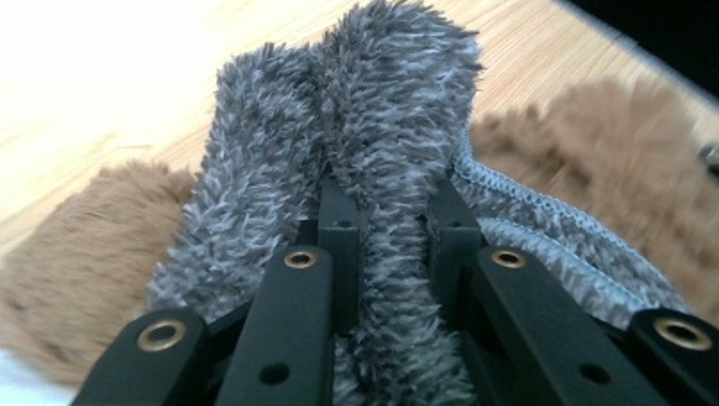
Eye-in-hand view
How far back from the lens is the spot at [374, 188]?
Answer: That's 0.093 m.
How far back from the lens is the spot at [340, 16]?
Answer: That's 0.283 m.
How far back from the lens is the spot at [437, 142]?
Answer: That's 0.098 m.
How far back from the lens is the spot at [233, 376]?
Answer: That's 0.050 m.
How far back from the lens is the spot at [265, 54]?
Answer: That's 0.115 m.
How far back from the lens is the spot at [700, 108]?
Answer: That's 0.292 m.
